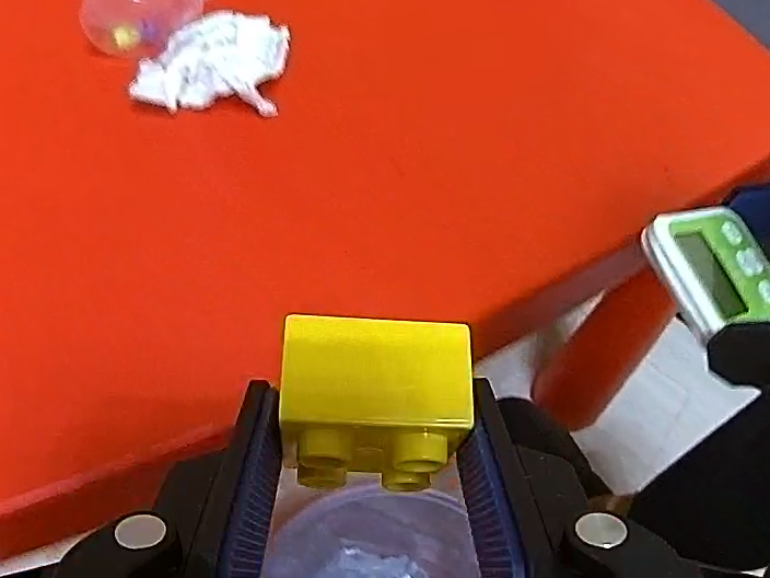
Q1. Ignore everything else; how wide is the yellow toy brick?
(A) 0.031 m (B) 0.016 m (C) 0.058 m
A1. A

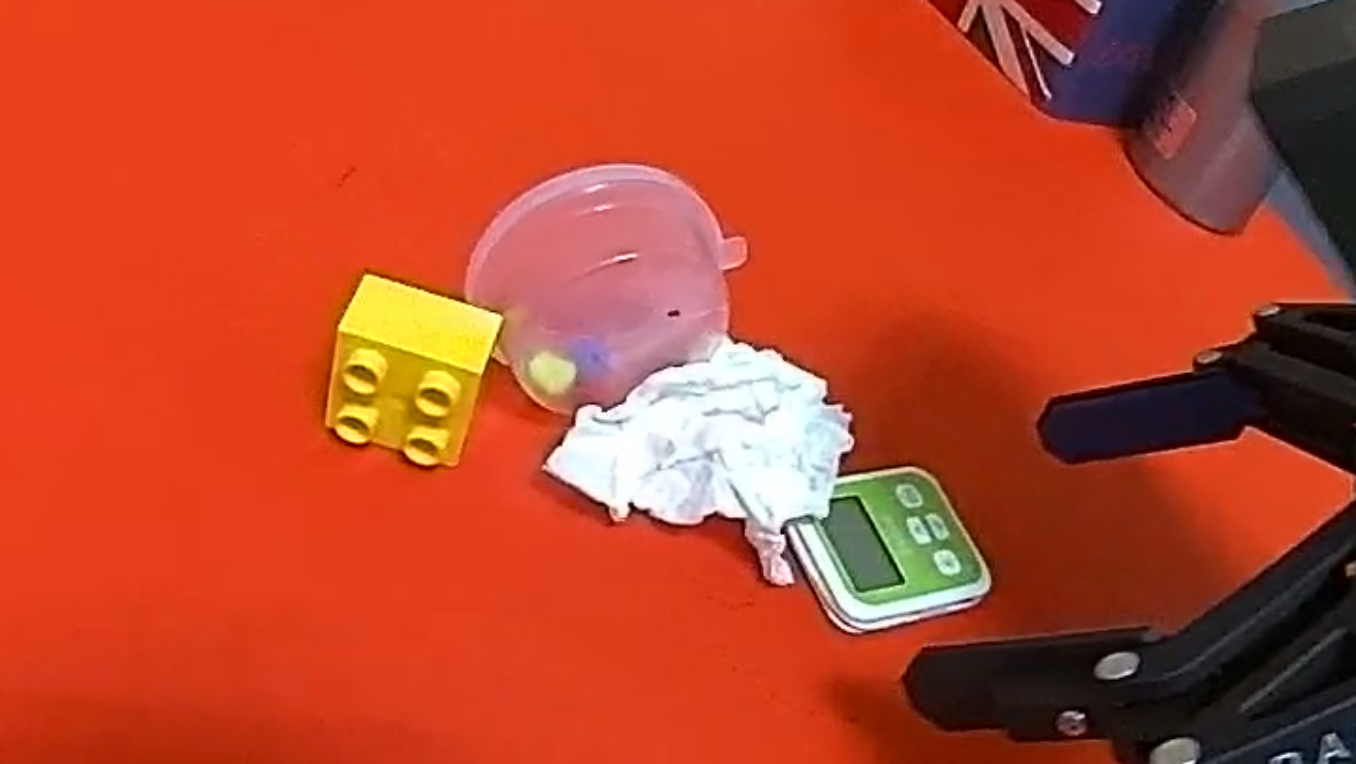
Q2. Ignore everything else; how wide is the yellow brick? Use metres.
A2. 0.031 m

